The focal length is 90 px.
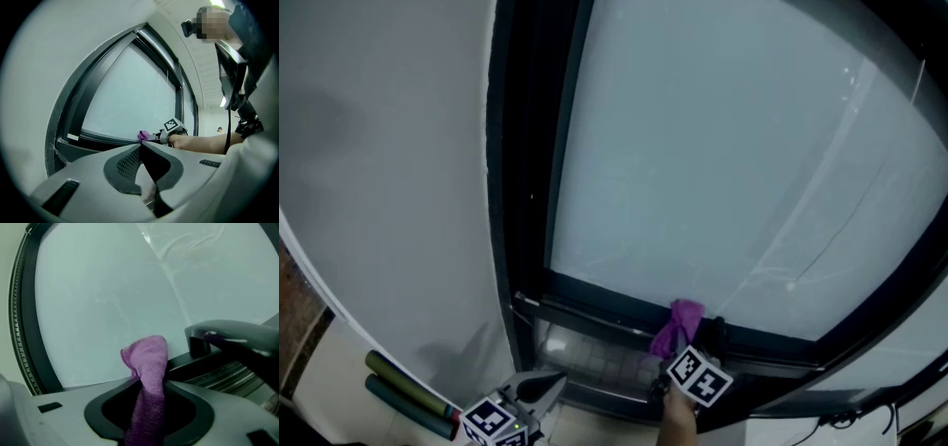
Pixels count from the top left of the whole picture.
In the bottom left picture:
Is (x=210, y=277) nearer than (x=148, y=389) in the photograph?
No

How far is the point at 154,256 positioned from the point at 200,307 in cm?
11.5

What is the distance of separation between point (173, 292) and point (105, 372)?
19.6 centimetres

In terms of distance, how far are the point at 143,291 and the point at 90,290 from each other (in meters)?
0.103

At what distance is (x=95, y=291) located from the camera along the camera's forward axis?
159 mm

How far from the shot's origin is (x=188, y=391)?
0.059m

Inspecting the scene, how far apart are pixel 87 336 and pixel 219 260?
0.283 m

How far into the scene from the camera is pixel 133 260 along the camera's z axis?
0.445 ft

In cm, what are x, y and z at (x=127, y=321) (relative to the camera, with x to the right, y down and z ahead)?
(-2.1, -2.1, 15.5)

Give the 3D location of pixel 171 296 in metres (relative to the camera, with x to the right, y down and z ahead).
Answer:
(0.049, -0.061, 0.132)

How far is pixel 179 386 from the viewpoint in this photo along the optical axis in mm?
70

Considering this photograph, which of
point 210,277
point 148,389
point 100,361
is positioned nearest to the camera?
point 148,389

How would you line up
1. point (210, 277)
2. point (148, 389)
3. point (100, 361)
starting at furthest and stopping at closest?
point (100, 361) > point (210, 277) > point (148, 389)

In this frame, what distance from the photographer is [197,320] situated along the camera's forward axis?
0.128 meters

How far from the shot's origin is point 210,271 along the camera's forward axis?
109mm

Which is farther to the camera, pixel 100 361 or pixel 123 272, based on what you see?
pixel 100 361

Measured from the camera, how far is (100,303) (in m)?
0.161

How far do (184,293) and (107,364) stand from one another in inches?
7.42

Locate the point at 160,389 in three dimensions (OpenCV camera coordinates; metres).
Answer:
(0.020, 0.056, 0.085)

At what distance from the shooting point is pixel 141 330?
0.498 ft

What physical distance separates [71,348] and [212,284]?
30.2cm

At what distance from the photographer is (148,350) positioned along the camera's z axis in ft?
0.369

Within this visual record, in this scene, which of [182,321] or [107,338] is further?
[107,338]
